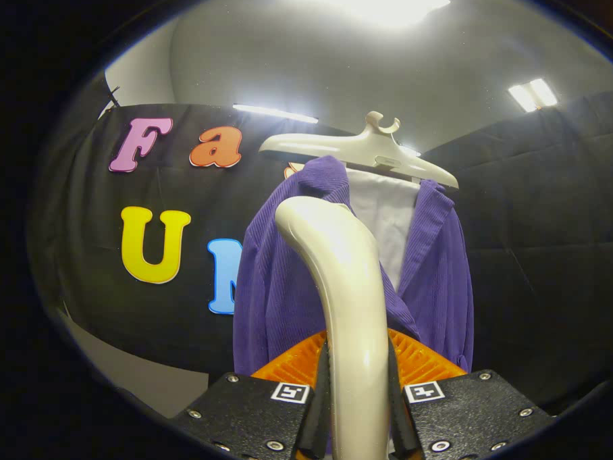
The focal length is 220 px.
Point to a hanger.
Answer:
[364,148]

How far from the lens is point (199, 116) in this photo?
793 millimetres

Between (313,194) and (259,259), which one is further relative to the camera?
(313,194)

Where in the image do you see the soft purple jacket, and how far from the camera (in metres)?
(277, 286), 0.219 metres

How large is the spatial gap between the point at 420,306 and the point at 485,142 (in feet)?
2.864

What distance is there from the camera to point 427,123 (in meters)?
2.154

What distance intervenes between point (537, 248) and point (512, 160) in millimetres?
391

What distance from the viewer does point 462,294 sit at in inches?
10.95

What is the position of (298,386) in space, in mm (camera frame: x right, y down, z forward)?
(-8, 72, 69)

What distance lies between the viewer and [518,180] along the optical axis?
474 millimetres

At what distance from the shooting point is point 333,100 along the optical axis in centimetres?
206.5

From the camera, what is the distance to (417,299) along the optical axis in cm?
25.7

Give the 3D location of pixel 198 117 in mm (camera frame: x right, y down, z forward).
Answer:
(-524, -569, 790)

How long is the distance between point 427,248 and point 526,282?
532 millimetres

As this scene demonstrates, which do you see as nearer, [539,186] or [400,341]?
[400,341]

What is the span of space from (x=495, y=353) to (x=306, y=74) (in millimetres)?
2635

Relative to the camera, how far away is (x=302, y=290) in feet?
0.745

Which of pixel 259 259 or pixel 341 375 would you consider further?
pixel 259 259

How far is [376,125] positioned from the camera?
1.108 ft
